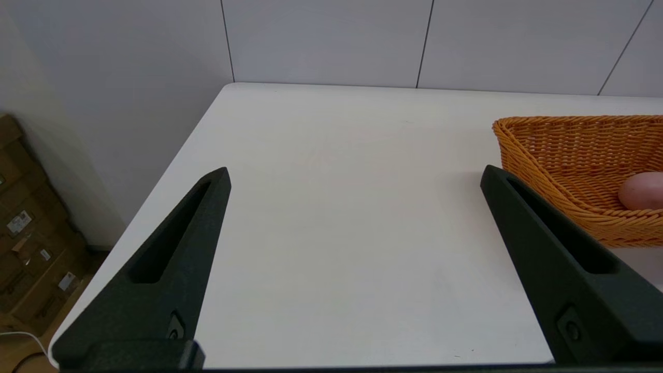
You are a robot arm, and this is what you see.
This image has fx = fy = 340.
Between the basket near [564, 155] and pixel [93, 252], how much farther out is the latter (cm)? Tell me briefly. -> 78cm.
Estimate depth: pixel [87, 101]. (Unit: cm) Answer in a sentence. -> I'd estimate 81cm.
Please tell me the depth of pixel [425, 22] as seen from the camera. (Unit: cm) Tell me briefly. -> 65cm or so.
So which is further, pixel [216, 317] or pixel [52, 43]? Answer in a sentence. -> I think pixel [52, 43].
